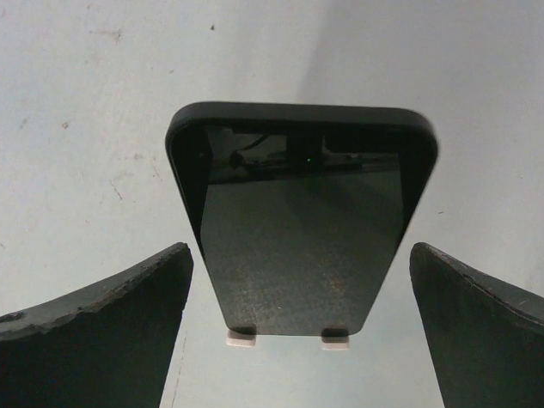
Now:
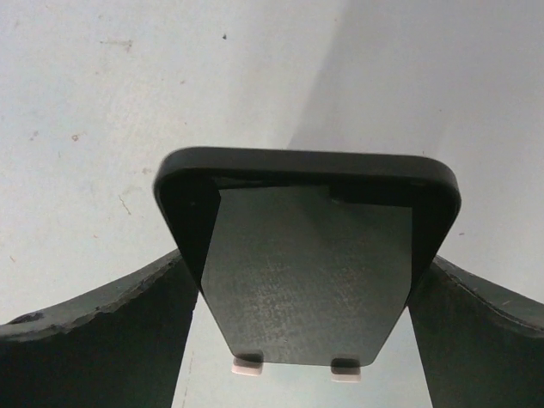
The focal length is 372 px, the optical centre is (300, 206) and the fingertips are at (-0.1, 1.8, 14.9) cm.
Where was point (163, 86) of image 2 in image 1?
[153, 75]
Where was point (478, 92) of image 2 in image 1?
[453, 80]
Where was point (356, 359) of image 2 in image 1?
[344, 328]
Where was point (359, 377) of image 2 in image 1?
[348, 345]
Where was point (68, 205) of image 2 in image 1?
[58, 190]
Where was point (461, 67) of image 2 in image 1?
[439, 58]
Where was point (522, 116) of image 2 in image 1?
[493, 102]
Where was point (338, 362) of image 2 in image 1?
[328, 332]
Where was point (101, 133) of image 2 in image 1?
[92, 120]
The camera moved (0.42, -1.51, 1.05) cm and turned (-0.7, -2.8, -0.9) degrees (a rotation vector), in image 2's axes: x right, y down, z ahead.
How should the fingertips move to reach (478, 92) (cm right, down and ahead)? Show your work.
Match in image 1: (453, 80)
Lens distortion: small
With the camera's turn undone = (453, 80) rotated by (0.7, 2.8, 0.9) degrees = (477, 75)
Parallax in y = 75 - 92 = -17 px
Pixels from centre = 75 - 206 = -131 px
Depth = (focal length · move down - pixels from centre · move ahead) / parallax = (372 · (-1.51) - (-131) · 1.05) / (-17) = (-561.72 - (-137.55)) / (-17) = -424.17 / (-17) = 25.0 cm
Right of the camera ≈ 12.0 cm
Down from the camera ≈ -7.8 cm
Offset = (right, down, depth) - fingertips = (12.0, -7.8, 25.0) - (-0.1, 1.8, 14.9) = (12.1, -9.6, 10.1) cm
Would closing now pinch that exact spot? no
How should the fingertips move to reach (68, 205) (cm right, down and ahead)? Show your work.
Match in image 1: (58, 190)
Lens distortion: small
With the camera's turn undone = (58, 190) rotated by (0.7, 2.8, 0.9) degrees = (83, 182)
Parallax in y = 182 - 205 = -23 px
Pixels from centre = 182 - 206 = -24 px
Depth = (focal length · move down - pixels from centre · move ahead) / parallax = (372 · (-1.51) - (-24) · 1.05) / (-23) = (-561.72 - (-25.2)) / (-23) = -536.52 / (-23) = 23.3 cm
Right of the camera ≈ -14.7 cm
Down from the camera ≈ -0.1 cm
Offset = (right, down, depth) - fingertips = (-14.7, -0.1, 23.3) - (-0.1, 1.8, 14.9) = (-14.6, -1.9, 8.4) cm
Would closing now pinch that exact spot? no
